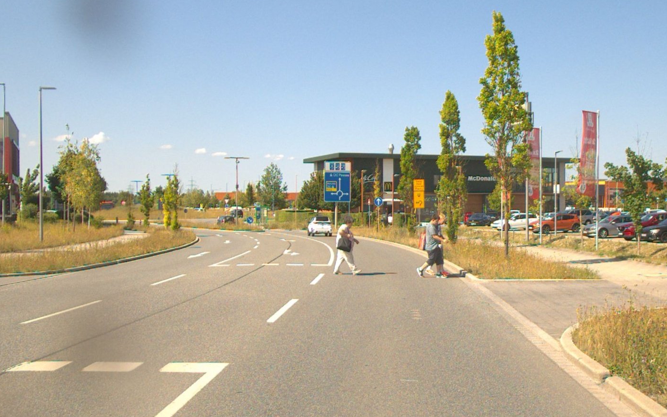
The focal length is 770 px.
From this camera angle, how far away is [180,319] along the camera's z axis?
1129cm

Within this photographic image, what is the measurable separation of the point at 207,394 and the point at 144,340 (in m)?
2.93

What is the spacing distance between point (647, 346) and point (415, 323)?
390 centimetres

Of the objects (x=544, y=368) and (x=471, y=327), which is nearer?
(x=544, y=368)

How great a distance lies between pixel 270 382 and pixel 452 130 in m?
27.5

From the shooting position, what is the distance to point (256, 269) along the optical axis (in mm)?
21755

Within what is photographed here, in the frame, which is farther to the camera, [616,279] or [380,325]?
[616,279]

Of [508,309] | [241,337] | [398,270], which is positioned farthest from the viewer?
[398,270]

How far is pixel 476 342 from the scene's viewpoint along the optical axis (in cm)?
934

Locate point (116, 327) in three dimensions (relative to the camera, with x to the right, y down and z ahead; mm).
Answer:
(-2921, 1527, 10571)

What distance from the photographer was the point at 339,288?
16325 mm

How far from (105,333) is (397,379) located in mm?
4479

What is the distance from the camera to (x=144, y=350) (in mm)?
8738

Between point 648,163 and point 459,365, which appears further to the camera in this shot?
point 648,163

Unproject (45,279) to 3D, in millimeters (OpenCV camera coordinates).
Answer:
(-7396, 1756, 20241)

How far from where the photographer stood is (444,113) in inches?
1317

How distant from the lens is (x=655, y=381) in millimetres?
6515

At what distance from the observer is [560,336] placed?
9.65m

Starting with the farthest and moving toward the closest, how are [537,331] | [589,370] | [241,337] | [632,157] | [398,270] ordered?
[632,157] > [398,270] > [537,331] > [241,337] > [589,370]

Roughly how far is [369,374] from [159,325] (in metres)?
4.31

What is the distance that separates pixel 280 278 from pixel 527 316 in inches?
319

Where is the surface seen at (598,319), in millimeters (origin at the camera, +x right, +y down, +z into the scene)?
(3537, 1407, 10052)

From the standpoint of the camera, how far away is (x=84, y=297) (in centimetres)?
1502
